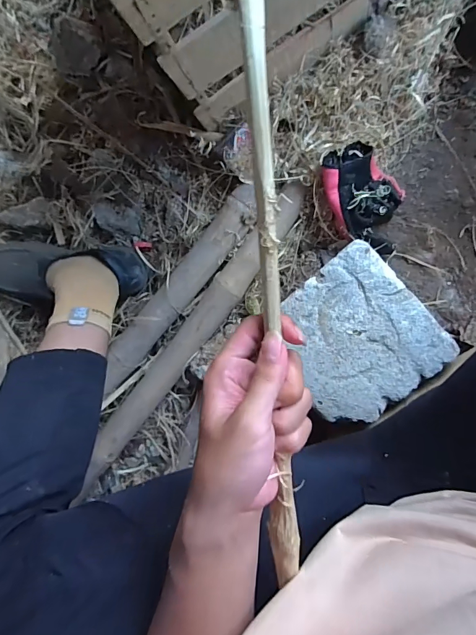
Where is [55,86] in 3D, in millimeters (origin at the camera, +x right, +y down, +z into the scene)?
(-301, -385, 626)

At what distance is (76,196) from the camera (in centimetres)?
65.2

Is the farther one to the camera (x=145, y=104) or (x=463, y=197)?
(x=145, y=104)

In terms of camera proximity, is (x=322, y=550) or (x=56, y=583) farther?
(x=56, y=583)

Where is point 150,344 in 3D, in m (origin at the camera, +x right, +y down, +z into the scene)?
(-0.137, 0.040, 0.623)

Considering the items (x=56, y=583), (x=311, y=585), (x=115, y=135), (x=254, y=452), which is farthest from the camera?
(x=115, y=135)

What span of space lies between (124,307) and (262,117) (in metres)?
0.487

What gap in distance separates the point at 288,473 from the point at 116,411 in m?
0.438

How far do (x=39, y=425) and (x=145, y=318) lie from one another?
204mm

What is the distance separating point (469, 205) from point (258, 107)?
17.78 inches

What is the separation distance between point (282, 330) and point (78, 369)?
13.36 inches

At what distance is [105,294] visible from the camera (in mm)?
590

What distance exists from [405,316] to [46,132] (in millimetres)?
657

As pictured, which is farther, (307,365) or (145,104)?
(145,104)

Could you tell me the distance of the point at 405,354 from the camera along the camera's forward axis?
47.5 cm

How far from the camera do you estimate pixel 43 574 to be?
35.4 centimetres

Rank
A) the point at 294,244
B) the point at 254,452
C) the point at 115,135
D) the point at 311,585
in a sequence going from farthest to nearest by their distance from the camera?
the point at 115,135
the point at 294,244
the point at 311,585
the point at 254,452

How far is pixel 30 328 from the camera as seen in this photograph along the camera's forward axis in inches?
27.50

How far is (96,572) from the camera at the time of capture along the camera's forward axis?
13.79 inches

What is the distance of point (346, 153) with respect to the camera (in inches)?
19.47

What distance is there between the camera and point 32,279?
626 mm

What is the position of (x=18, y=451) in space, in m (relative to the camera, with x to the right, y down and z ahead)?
(-0.234, 0.142, 0.443)

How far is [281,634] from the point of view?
0.274m
